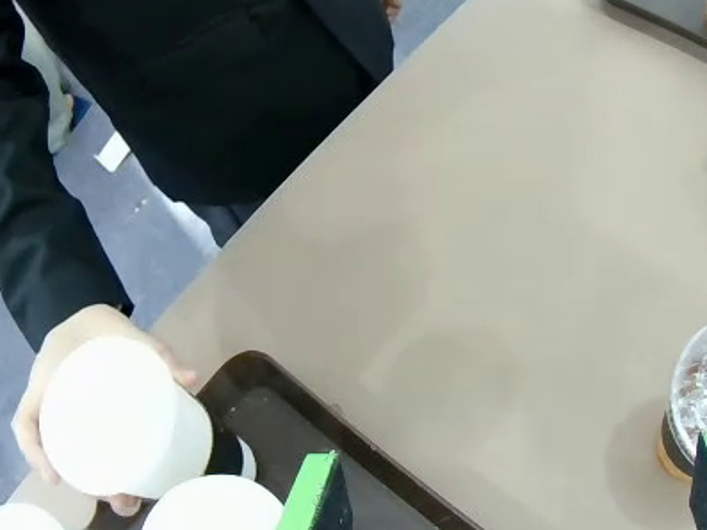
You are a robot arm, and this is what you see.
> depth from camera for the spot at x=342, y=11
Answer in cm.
61.8 cm
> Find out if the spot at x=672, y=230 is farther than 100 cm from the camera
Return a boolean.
false
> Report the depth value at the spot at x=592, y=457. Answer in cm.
42.8 cm
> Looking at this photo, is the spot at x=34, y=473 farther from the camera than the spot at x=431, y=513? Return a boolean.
true
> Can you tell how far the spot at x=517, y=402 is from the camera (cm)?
46.1 cm
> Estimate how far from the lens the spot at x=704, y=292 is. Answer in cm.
45.6 cm
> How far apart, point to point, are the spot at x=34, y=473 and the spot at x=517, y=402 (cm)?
44.1 cm
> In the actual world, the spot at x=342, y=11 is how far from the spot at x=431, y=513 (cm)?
47.5 cm
